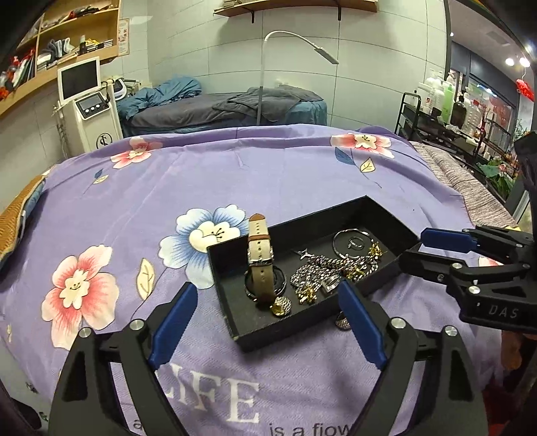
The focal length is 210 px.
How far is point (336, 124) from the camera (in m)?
1.277
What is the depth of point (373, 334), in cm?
6.6
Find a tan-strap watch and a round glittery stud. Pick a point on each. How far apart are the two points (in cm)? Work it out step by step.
Tan-strap watch: at (260, 255), depth: about 15.7 cm
Round glittery stud: at (281, 306), depth: about 17.1 cm
Offset across the image: about 5.1 cm
Depth offset = 17.1 - 15.7 = 1.4 cm
Total distance = sqrt(offset across the image^2 + depth offset^2) = sqrt(5.1^2 + 1.4^2) = 5.3 cm
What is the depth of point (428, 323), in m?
0.135
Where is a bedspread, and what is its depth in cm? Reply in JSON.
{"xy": [235, 174], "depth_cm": 36.4}
